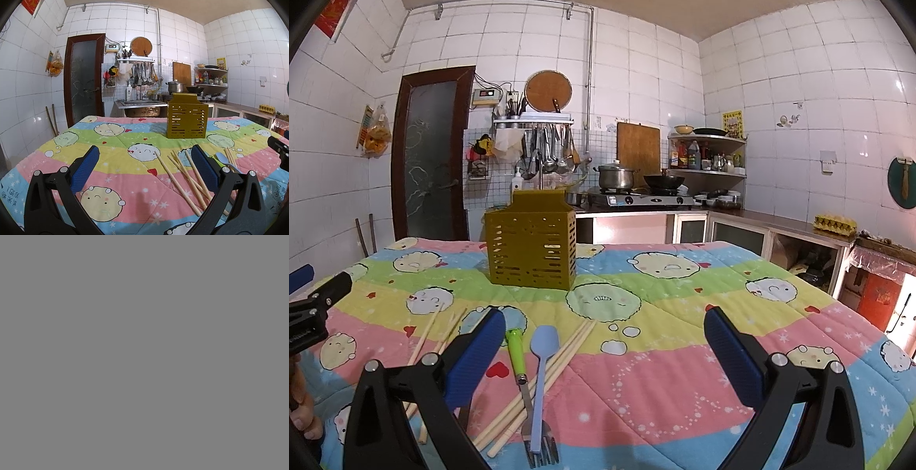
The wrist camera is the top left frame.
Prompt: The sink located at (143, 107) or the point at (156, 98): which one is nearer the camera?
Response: The sink located at (143, 107).

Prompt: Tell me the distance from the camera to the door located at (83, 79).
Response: Around 1.45 m.

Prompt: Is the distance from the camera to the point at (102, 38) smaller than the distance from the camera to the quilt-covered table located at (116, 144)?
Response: No.

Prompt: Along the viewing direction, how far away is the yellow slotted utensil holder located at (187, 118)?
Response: Around 0.38 m.

